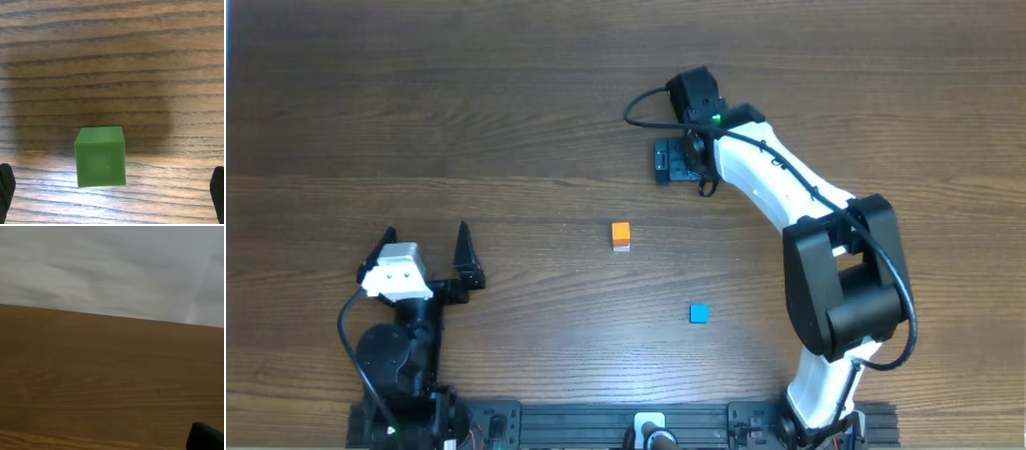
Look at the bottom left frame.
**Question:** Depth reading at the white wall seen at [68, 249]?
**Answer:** 56.3 centimetres

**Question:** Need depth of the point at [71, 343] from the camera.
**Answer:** 49.3 centimetres

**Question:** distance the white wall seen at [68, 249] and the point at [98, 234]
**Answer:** 7.3 centimetres

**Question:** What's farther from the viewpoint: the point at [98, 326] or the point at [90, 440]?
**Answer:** the point at [98, 326]

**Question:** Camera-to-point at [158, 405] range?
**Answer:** 38.3 centimetres

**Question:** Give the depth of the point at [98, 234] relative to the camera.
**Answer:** 55.7 centimetres

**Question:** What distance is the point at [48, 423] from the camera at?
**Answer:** 31.0 centimetres

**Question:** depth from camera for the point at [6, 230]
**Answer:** 52.6 centimetres

